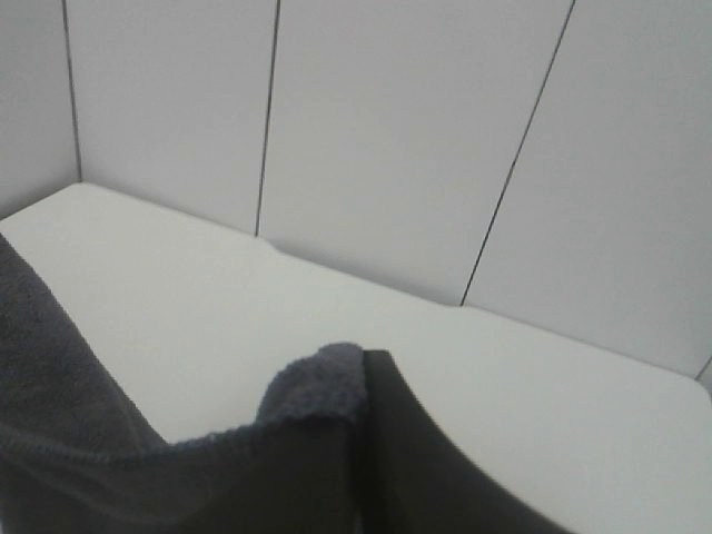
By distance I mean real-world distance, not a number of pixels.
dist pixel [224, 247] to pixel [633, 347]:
589 mm.
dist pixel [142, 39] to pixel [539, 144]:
516 mm.
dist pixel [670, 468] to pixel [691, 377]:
193 mm.
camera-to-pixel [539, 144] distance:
653 mm.
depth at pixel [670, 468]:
625 mm.
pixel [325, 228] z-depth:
795 mm.
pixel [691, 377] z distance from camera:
769 mm.
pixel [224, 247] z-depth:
813 mm.
